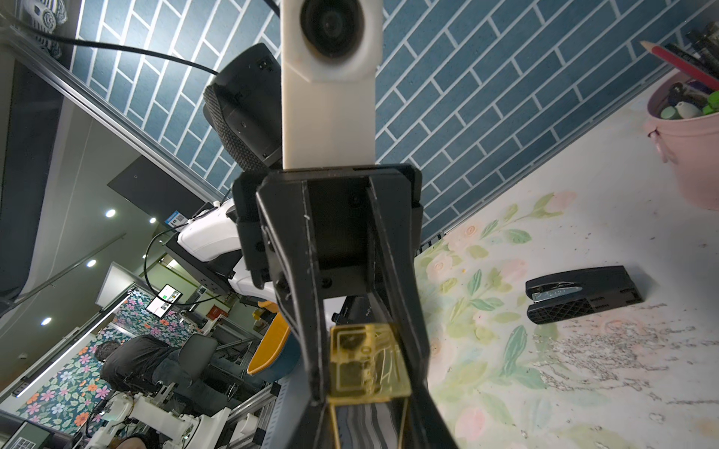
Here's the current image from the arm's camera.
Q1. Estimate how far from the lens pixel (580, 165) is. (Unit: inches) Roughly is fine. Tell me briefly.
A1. The depth is 17 inches.

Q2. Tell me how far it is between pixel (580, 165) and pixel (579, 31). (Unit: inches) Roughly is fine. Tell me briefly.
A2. They're about 9 inches apart.

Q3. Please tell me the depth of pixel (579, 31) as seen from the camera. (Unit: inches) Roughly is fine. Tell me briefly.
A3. 18 inches from the camera.

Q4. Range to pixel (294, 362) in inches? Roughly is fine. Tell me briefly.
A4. 28 inches or so.

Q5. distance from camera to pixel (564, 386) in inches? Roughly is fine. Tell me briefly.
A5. Close to 11 inches.

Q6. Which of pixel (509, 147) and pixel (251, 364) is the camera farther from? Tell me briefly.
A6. That would be pixel (251, 364).

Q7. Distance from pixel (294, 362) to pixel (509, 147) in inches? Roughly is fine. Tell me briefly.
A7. About 29 inches.

